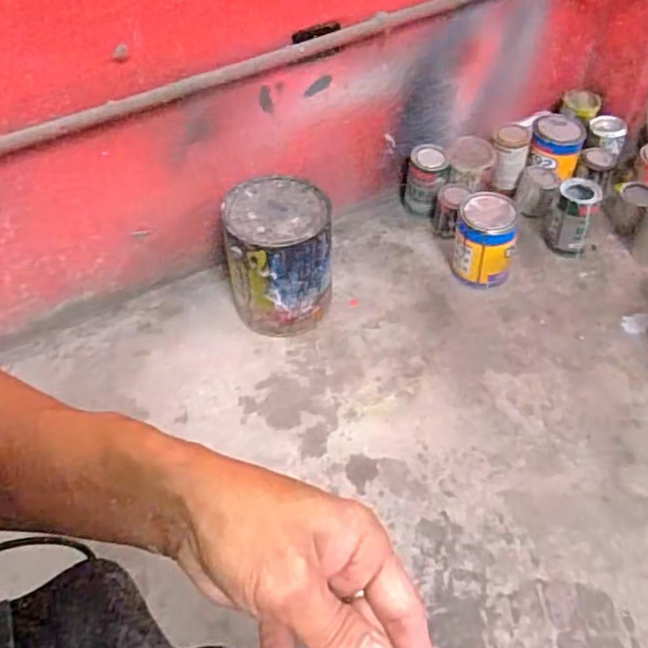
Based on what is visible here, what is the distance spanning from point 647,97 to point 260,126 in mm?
804

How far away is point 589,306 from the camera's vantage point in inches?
41.07

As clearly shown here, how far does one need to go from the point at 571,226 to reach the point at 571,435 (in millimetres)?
389

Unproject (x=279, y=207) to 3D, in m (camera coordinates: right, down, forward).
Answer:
(-0.066, -0.180, 0.942)

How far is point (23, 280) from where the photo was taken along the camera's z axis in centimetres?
95.7

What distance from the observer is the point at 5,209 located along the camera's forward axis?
85.3cm

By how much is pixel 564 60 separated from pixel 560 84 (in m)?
0.051

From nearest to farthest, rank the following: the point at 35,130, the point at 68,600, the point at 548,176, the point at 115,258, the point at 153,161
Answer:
1. the point at 68,600
2. the point at 35,130
3. the point at 153,161
4. the point at 115,258
5. the point at 548,176

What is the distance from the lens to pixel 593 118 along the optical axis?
1.202 meters

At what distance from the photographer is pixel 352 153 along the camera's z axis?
1.091 m

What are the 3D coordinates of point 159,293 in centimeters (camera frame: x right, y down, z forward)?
(-27.0, -5.8, 107.3)

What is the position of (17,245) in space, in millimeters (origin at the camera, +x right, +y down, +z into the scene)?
(-425, -116, 908)

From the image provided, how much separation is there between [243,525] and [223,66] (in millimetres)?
719

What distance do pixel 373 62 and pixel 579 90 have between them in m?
0.502

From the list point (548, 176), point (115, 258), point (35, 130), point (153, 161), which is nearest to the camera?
point (35, 130)

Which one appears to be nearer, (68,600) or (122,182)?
(68,600)

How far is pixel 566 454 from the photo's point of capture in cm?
87.2

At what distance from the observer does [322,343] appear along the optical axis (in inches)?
39.95

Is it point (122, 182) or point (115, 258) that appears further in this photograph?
point (115, 258)

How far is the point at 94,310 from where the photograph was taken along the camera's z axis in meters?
1.048

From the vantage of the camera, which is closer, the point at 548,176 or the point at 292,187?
the point at 292,187

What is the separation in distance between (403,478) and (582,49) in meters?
0.876

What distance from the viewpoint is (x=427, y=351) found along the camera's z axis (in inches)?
38.93
